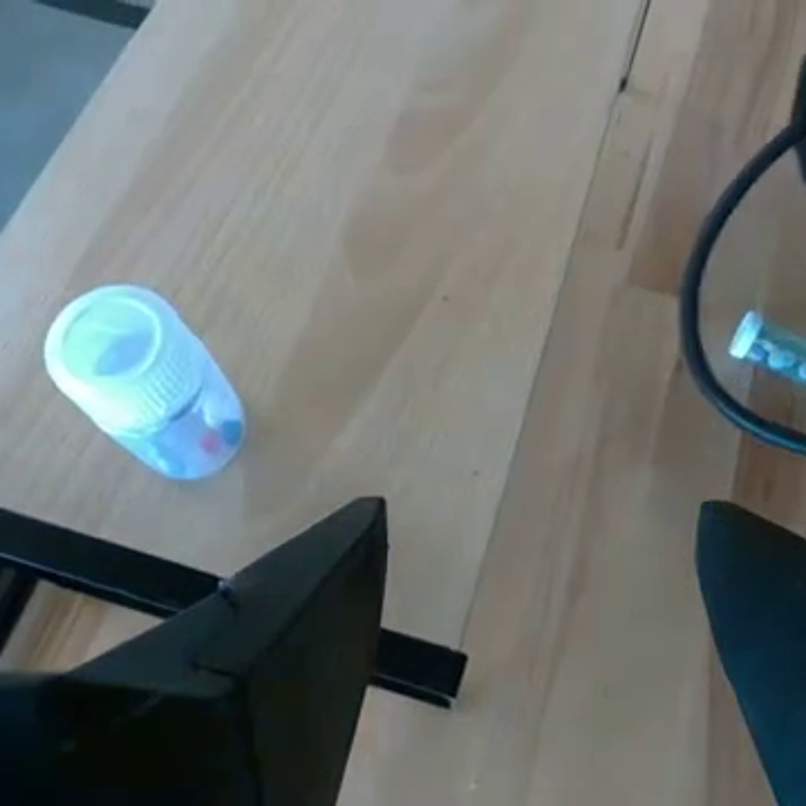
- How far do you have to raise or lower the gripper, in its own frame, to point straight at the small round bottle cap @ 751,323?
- Move the gripper 41 millimetres down.
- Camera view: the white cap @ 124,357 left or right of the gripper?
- Left, that's it.
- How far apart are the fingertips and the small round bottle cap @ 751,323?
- Something like 345 millimetres.
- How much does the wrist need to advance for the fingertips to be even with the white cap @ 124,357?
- Around 64 millimetres forward.
